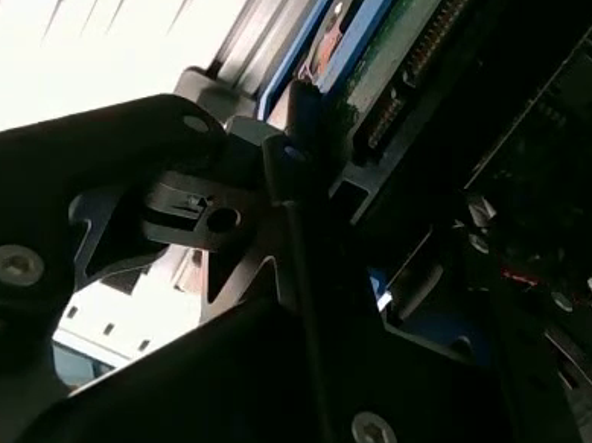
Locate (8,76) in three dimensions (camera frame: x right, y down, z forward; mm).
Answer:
(-227, -115, 472)

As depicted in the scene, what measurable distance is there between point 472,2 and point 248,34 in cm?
35.7

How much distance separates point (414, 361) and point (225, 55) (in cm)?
40.3

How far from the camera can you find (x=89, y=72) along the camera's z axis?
0.467 metres

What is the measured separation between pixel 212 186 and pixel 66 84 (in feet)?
1.361

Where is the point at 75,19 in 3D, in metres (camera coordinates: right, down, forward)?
(-0.165, -0.151, 0.443)

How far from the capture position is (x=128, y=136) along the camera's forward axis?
0.100 meters

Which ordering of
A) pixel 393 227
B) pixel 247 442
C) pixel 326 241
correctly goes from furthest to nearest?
pixel 393 227
pixel 326 241
pixel 247 442

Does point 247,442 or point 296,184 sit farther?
point 296,184

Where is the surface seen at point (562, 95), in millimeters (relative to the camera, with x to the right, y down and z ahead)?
(197, -93, 436)

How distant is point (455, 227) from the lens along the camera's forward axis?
12.7 centimetres

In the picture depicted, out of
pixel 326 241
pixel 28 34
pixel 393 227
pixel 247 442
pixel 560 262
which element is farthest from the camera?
pixel 28 34

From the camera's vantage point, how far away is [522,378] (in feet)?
0.289

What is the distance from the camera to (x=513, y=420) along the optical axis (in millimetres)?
80

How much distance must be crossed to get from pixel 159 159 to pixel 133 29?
0.384 metres

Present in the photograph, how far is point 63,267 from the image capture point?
76mm

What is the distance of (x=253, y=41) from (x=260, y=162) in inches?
13.86

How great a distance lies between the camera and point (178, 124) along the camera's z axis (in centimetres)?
10.9

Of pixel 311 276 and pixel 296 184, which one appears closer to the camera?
pixel 311 276

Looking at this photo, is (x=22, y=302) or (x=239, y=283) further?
(x=239, y=283)

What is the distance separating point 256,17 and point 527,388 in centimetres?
39.7

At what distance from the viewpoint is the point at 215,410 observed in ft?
0.228

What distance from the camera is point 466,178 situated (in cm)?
12.4
